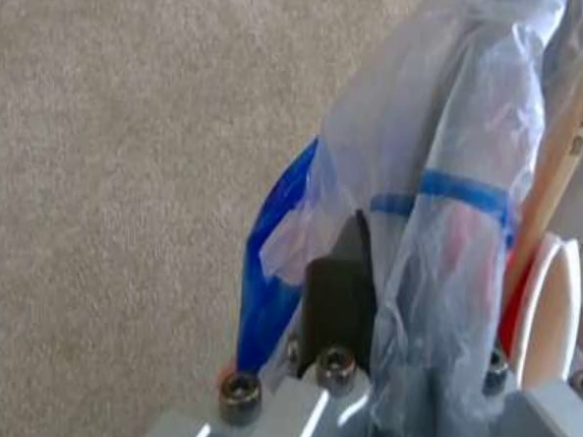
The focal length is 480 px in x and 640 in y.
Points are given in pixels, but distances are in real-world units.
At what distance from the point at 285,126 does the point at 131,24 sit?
0.17 meters

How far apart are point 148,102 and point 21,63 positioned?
10.2 centimetres

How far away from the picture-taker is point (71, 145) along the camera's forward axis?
42.5 cm

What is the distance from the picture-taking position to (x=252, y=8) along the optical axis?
54.6 centimetres

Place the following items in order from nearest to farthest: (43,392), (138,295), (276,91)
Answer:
(43,392)
(138,295)
(276,91)

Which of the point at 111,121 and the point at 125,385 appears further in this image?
the point at 111,121

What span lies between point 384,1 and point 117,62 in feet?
1.19

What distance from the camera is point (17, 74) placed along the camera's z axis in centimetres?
42.1

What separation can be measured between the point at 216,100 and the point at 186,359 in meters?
0.20

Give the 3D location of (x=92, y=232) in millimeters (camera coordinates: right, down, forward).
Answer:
(-163, 9, 416)

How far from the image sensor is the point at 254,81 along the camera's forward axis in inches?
20.66

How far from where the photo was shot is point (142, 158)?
0.45m

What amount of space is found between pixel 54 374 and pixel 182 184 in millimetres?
160

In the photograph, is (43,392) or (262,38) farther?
(262,38)

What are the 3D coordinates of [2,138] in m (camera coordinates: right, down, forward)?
(-0.227, -0.047, 0.404)

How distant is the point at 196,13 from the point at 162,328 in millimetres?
246

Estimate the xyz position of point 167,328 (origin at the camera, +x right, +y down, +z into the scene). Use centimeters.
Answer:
(-10.5, 7.1, 42.3)

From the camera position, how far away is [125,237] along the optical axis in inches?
16.79

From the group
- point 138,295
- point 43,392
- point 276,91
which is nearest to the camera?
point 43,392

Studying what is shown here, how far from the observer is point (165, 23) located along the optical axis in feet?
1.62

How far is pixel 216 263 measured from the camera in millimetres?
457

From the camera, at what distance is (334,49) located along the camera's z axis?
0.59 meters

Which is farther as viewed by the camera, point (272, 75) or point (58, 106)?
point (272, 75)
